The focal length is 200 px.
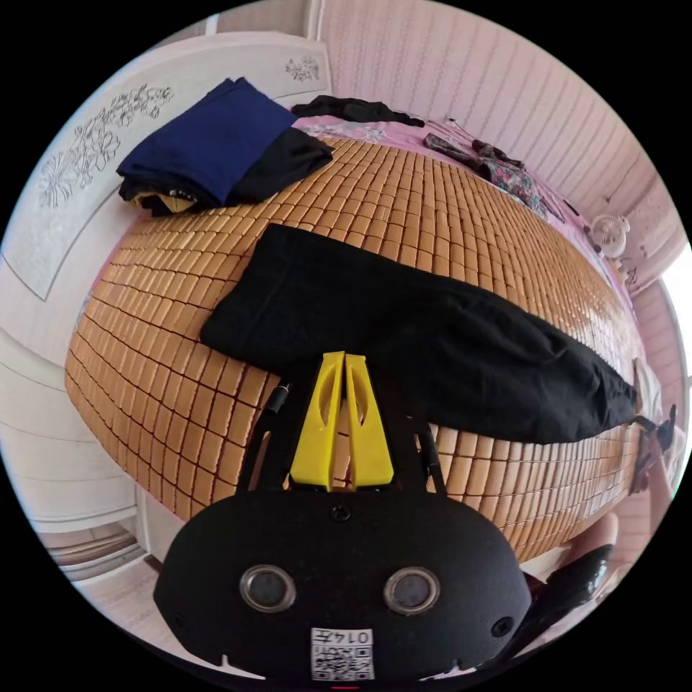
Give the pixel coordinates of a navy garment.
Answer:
(208, 137)

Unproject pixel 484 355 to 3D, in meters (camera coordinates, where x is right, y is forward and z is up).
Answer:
(0.143, 0.185, -0.003)

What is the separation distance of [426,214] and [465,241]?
75mm

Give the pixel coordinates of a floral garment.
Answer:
(504,169)

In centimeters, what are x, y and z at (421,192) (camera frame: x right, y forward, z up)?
(13.4, 29.2, 29.6)

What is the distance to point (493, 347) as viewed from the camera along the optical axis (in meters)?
0.18

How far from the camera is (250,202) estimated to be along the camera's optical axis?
247 millimetres

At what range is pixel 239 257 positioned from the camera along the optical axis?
21.9 centimetres

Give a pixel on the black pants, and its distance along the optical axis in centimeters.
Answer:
[403,332], 19.1 centimeters

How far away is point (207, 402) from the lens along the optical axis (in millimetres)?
168

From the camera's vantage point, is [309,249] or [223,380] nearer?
[223,380]

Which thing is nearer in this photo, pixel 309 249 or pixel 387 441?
pixel 387 441

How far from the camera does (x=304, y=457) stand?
6.5cm

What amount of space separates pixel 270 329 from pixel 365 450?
15.4 centimetres

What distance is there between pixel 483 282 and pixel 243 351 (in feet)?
1.01

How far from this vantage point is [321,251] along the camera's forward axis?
0.22 m

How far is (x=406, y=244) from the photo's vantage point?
0.794 feet

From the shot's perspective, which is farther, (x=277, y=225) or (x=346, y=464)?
(x=277, y=225)

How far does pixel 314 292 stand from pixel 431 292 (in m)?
0.13

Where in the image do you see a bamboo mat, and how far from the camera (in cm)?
(181,347), 18.1 cm

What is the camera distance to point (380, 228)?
0.816 feet
